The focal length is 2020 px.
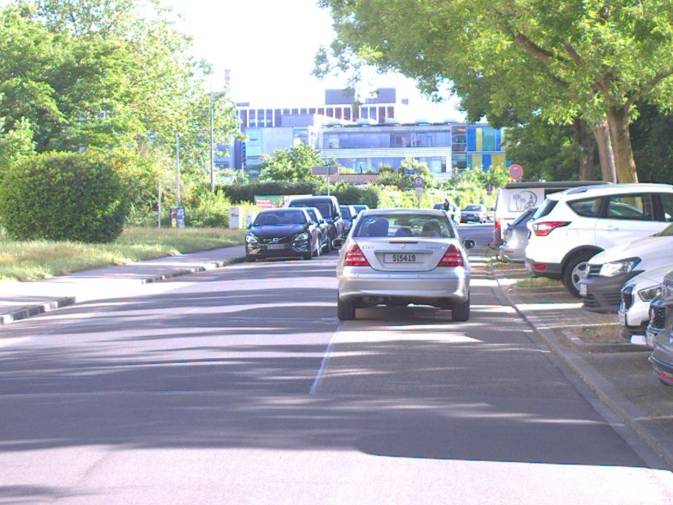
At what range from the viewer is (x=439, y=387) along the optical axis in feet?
58.9

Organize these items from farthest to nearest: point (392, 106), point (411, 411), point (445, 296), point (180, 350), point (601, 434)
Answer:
point (392, 106) > point (445, 296) > point (180, 350) > point (411, 411) > point (601, 434)

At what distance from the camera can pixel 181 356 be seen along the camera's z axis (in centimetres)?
2157

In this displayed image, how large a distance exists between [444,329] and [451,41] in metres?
24.4

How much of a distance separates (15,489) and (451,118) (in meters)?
38.5

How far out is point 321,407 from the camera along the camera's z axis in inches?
629

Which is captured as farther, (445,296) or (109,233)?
(109,233)

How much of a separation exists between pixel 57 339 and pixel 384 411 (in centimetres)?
1005

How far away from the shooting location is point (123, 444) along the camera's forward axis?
44.2 feet

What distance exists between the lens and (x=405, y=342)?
77.4 ft

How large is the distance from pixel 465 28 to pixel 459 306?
23.7 meters

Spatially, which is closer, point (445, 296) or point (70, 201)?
point (445, 296)

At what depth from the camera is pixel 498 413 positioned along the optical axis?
15.8m

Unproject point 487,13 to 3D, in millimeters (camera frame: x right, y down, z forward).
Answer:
(3221, -5053, 43084)

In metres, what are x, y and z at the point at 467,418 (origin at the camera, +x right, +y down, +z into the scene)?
(1.00, 1.26, 15.56)

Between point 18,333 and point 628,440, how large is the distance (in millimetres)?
14491

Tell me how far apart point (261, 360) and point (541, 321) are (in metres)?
8.04

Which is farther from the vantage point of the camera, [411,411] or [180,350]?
[180,350]

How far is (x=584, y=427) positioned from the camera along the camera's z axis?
1502 centimetres

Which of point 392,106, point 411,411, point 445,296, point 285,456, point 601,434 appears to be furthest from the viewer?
point 392,106

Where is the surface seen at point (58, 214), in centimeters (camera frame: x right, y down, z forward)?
(-792, -108, 5771)

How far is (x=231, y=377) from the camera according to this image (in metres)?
19.0

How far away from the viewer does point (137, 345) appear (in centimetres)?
2356
